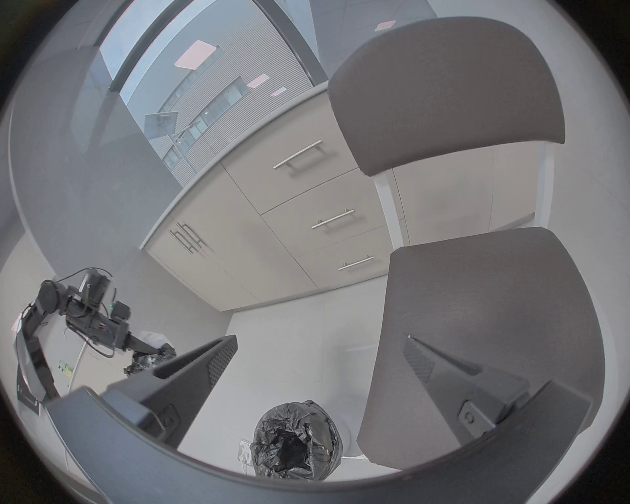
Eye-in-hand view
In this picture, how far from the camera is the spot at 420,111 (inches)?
approximately 6.6 in
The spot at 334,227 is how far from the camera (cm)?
approximately 58.4 cm
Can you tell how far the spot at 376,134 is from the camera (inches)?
approximately 8.3 in
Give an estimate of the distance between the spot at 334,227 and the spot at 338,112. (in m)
approximately 0.396 m
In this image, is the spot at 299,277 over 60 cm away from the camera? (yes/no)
yes
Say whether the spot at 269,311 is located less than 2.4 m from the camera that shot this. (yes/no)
yes
